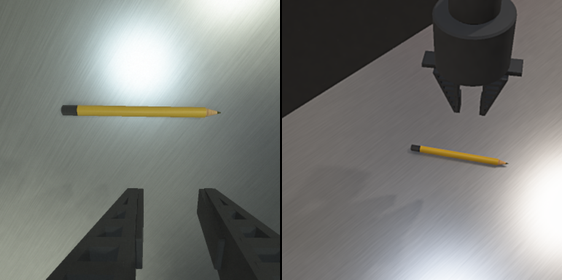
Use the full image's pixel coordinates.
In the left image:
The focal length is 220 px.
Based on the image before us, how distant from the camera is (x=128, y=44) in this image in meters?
0.182

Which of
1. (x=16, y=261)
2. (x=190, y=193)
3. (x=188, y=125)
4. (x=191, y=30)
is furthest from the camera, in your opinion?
(x=16, y=261)

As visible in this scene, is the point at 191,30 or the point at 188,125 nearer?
the point at 191,30

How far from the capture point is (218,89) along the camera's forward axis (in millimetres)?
195

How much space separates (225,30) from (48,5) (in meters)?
0.141

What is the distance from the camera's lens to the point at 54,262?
27.1 centimetres

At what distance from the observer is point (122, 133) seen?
21.0 cm

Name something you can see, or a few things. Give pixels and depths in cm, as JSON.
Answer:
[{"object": "pen", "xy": [136, 111], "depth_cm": 19.3}]

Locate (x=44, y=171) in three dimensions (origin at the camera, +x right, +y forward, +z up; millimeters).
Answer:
(-96, 226, -32)

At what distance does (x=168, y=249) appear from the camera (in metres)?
0.264

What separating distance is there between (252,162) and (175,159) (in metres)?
0.078

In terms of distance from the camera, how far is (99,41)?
0.182m

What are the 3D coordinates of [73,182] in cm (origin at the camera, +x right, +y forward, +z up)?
(-6.8, 23.0, -4.3)

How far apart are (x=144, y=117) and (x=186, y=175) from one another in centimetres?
7.5

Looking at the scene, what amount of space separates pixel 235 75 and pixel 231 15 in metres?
0.047

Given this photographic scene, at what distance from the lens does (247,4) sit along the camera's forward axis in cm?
17.1

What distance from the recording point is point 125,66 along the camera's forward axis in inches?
7.42

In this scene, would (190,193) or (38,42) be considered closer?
(38,42)
